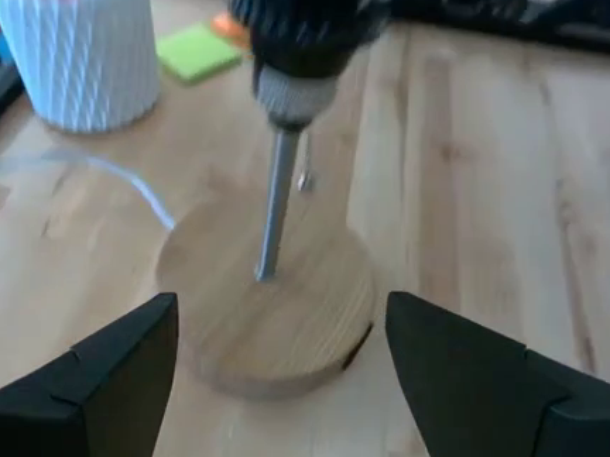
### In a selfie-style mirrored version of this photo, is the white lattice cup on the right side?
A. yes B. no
A

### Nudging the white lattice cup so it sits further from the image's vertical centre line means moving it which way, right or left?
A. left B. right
A

